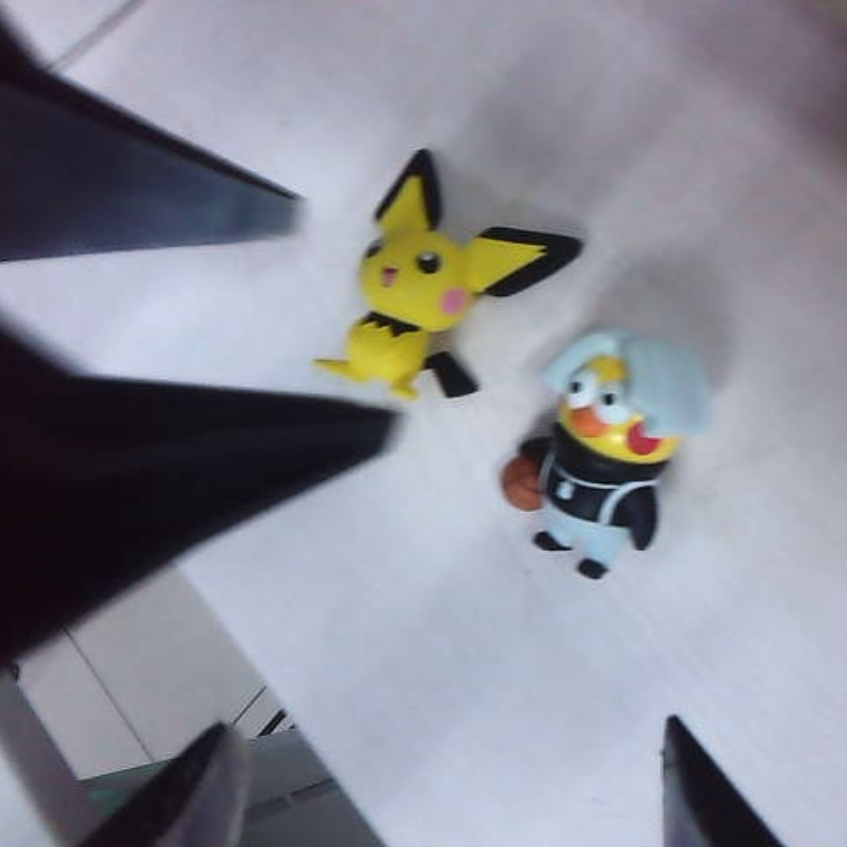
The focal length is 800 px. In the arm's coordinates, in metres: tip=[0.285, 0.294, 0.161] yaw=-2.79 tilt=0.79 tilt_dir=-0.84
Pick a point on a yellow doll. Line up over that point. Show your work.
Yellow doll: pixel (420, 281)
Going straight down, the gripper lands at: (664, 640)
Gap right in the image ≈ -0.059 m
Gap up in the image ≈ 0.094 m
Image right, in the arm's axes = (cos(yaw), sin(yaw)) = (cos(-2.79), sin(-2.79)) = (-0.939, -0.344)
Image up, in the arm's axes = (-sin(yaw), cos(yaw)) = (0.344, -0.939)
Move = gap right × image right + gap up × image up = -0.059 × (-0.939, -0.344) + 0.094 × (0.344, -0.939) = (0.088, -0.068) m
Target = tip + move = (0.285, 0.294) + (0.088, -0.068) = (0.373, 0.226) m
Distance to move = √(0.088² + (-0.068)²) = 0.111 m
Already lined up (within 0.02 m)? 0.111 ≥ 0.02, so no
